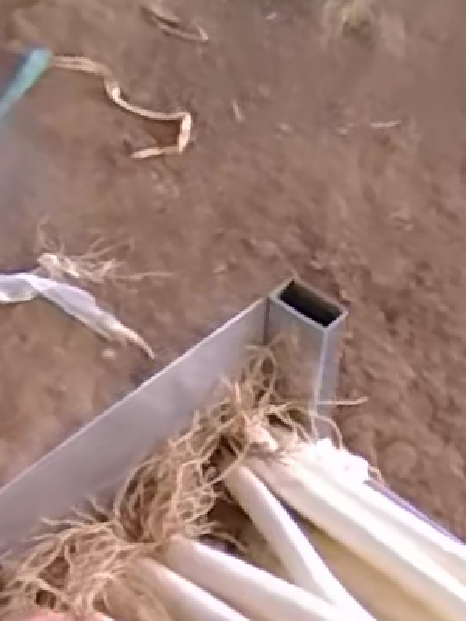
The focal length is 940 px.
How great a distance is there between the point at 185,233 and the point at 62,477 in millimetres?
629

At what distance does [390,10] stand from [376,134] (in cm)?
27.6

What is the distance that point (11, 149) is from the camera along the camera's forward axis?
113.1 cm

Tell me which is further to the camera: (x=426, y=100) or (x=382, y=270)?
(x=426, y=100)

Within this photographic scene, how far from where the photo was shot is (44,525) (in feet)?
1.519

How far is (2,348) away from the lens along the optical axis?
0.930 meters

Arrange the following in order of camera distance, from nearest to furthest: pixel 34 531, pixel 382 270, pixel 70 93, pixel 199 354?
pixel 34 531 < pixel 199 354 < pixel 382 270 < pixel 70 93

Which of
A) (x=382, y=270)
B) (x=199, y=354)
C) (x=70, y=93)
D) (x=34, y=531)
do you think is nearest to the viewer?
(x=34, y=531)

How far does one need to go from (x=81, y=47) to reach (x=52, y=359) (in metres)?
0.531

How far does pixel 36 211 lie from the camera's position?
3.441 feet

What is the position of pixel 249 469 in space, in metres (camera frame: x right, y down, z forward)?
(0.009, 0.088, 0.516)

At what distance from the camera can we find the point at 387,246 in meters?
1.057

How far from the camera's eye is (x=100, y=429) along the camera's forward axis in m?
0.467

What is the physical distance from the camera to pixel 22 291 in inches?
38.54

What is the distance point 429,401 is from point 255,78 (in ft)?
1.762

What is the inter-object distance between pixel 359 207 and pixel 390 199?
0.041 m

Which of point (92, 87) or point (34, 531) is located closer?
point (34, 531)

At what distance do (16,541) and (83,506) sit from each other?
0.041 m

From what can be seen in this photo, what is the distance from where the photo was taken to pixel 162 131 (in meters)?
1.171

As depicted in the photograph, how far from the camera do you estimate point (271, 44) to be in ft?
4.250

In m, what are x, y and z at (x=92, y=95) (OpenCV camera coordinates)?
(-0.176, -0.268, 1.208)

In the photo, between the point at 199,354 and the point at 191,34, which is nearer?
the point at 199,354

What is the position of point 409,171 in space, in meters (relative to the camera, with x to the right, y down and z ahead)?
(0.211, -0.165, 1.146)
